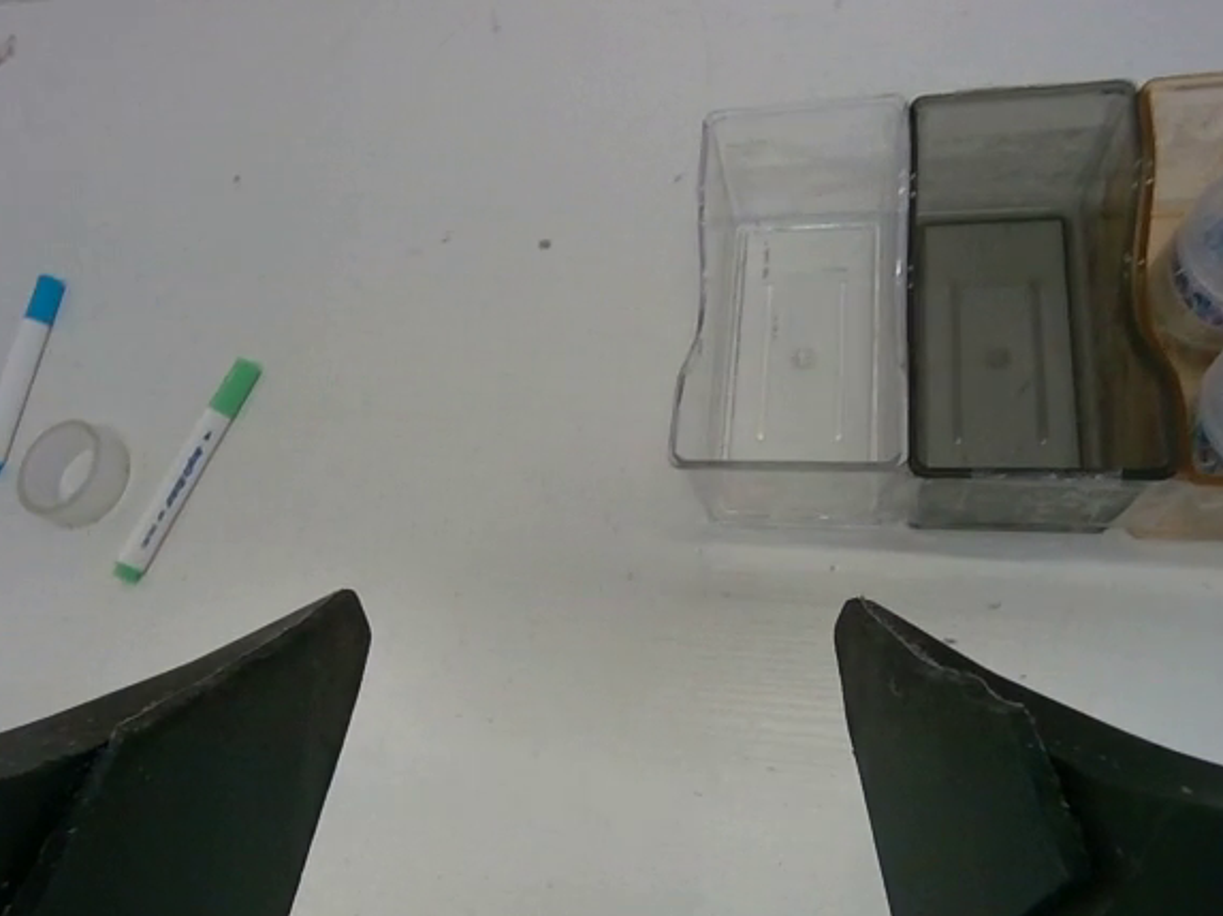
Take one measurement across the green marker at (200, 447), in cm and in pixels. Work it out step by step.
True span ~ 12.3 cm
Edges: (123, 579), (250, 362)
Apparent span = sqrt((250 - 123)**2 + (579 - 362)**2) = 251 px
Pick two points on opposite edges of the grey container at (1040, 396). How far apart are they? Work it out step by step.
True span ~ 16.7 cm
Edges: (1029, 88), (1043, 528)
Apparent span = sqrt((1043 - 1029)**2 + (528 - 88)**2) = 440 px
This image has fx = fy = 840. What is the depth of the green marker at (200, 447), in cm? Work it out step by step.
Depth = focal length * true span / apparent span = 840 * 12.3 / 251 = 41.2 cm
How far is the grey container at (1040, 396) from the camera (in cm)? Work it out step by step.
Depth = focal length * true span / apparent span = 840 * 16.7 / 440 = 31.9 cm
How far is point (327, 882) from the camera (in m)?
0.33
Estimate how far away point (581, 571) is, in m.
0.35
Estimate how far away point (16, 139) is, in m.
0.54
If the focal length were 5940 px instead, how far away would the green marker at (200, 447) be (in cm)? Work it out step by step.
Depth = focal length * true span / apparent span = 5940 * 12.3 / 251 = 291.1 cm
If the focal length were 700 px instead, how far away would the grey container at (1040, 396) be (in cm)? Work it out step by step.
Depth = focal length * true span / apparent span = 700 * 16.7 / 440 = 26.6 cm
